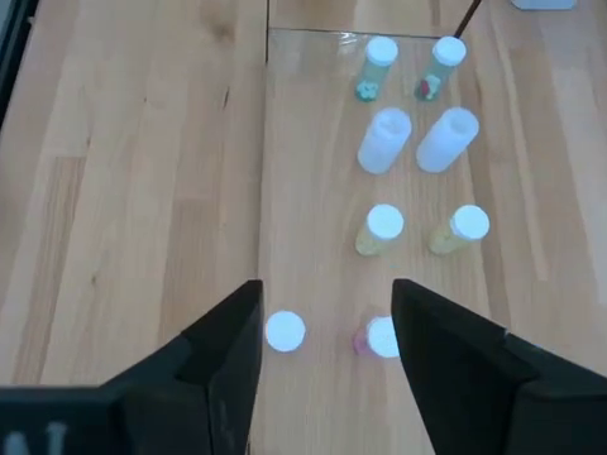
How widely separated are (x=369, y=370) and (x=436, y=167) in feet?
0.62

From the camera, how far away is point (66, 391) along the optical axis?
0.112 feet

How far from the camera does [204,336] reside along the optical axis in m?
0.07

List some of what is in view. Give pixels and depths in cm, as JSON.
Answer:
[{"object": "white-capped bottle", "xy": [285, 331], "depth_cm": 27.1}]

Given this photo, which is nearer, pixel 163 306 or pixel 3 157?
pixel 163 306

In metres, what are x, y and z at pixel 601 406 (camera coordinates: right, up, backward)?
(0.033, -0.020, -0.046)

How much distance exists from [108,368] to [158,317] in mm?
59

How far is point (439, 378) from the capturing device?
3.21 inches

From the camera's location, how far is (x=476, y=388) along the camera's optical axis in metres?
0.07

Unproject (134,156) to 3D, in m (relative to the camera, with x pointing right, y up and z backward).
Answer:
(-0.174, 0.074, -0.416)

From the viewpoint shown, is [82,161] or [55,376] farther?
[82,161]

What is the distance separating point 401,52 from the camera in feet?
1.42

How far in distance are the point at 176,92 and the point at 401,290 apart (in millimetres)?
414

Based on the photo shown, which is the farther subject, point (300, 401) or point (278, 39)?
point (278, 39)

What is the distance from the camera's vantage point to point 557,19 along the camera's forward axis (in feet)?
1.73

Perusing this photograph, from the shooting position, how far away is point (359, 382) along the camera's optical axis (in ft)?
1.06

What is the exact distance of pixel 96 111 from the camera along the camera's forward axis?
1.409ft

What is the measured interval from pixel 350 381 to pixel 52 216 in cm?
31.7
